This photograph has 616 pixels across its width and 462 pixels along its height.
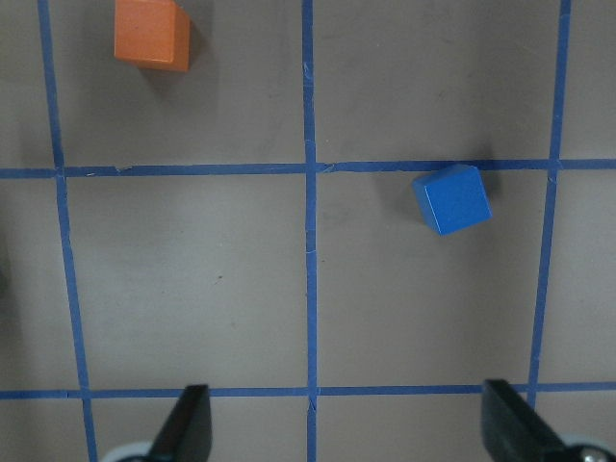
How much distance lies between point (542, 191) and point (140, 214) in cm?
39.7

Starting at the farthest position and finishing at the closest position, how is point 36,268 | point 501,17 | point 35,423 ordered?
1. point 35,423
2. point 36,268
3. point 501,17

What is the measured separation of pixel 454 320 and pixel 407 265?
7.8 cm

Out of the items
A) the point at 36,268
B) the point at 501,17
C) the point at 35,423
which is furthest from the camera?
the point at 35,423

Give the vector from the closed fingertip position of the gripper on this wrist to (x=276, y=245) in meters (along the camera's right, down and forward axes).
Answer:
(-0.045, -0.043, 0.289)

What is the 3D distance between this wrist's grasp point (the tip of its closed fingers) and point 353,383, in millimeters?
337

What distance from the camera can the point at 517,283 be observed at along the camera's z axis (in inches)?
18.01

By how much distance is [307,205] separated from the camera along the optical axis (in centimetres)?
44.1

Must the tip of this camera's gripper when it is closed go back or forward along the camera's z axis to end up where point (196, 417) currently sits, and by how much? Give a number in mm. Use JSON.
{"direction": "back", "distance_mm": 30}

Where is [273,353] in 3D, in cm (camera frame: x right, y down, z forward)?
(-3.8, 12.9, 47.2)

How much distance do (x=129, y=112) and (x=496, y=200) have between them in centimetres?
36.4

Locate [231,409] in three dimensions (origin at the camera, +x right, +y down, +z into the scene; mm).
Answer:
(-85, 193, 484)

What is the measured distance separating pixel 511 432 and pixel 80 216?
0.433 m

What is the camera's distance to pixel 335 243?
44.9 centimetres

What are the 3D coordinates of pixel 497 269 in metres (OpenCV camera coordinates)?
(0.190, 0.039, 0.454)

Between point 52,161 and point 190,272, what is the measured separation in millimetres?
170

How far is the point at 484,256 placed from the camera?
1.482ft

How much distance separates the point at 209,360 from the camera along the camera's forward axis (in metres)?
0.473

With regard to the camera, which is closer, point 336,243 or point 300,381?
point 336,243

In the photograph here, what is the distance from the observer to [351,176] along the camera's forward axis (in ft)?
1.431

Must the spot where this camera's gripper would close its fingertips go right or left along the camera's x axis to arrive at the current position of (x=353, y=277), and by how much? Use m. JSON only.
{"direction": "right", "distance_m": 0.033}

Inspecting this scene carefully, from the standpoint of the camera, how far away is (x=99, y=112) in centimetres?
42.4

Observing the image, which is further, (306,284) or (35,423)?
(35,423)

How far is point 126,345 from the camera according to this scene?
46.9 cm

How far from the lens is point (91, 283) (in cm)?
45.6

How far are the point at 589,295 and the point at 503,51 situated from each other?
10.30 inches

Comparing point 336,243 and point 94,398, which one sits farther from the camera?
point 94,398
